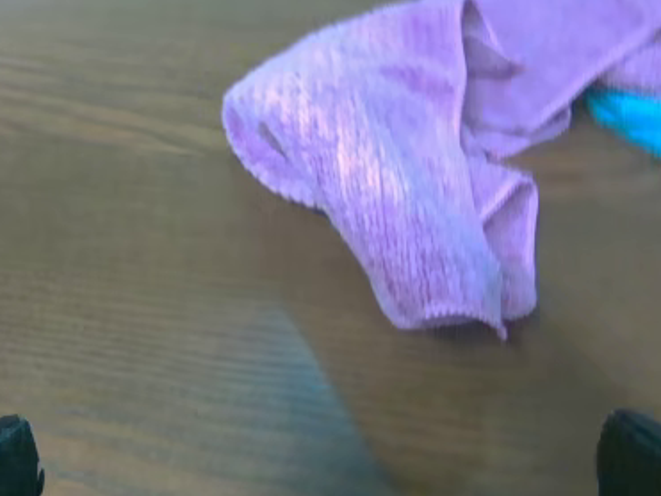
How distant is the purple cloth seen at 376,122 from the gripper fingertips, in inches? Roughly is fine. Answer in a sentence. The purple cloth seen at 376,122 is located 7 in from the end effector's fingertips.
